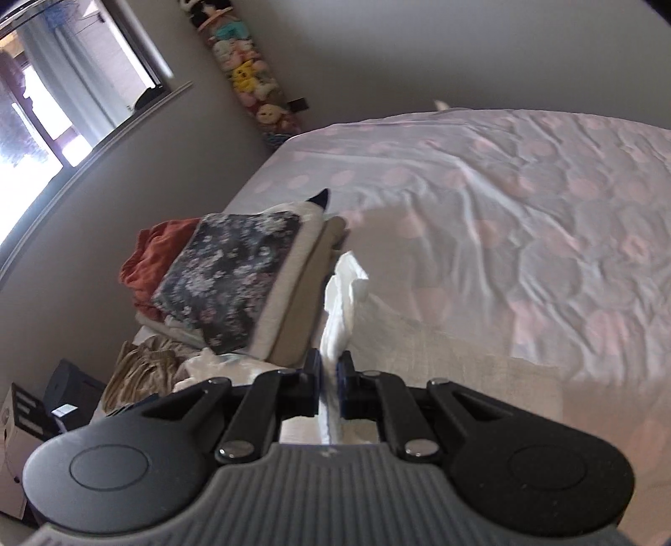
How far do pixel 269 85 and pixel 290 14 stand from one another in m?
0.516

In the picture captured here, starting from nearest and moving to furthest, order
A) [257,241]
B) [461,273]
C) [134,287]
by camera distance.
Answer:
1. [461,273]
2. [257,241]
3. [134,287]

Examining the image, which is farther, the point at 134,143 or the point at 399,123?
the point at 134,143

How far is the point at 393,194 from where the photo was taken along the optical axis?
67.2 centimetres

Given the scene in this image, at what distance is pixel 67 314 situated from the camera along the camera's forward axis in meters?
1.074

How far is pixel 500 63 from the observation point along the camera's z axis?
1096 mm

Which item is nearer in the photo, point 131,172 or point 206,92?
point 131,172

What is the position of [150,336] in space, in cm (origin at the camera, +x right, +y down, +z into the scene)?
(-47.5, 14.3, 72.0)

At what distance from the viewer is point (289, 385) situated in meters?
0.097

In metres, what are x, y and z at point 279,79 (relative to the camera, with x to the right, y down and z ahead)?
(-0.340, -1.351, 1.758)

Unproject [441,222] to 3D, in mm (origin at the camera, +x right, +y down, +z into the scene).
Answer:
(212, -113, 566)

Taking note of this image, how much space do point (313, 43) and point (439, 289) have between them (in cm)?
173.6

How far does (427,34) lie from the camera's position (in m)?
1.157

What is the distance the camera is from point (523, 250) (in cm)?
46.0

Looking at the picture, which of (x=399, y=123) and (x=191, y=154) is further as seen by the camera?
(x=191, y=154)

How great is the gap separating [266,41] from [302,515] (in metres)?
2.172

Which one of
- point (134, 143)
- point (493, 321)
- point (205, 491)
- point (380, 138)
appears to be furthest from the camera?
point (134, 143)

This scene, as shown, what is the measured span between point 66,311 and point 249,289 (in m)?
1.263

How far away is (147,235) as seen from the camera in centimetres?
70.0

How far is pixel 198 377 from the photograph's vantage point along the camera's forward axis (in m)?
0.447

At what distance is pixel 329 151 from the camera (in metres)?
0.942

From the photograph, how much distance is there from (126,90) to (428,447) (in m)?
2.442

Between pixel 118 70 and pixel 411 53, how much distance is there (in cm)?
197.2
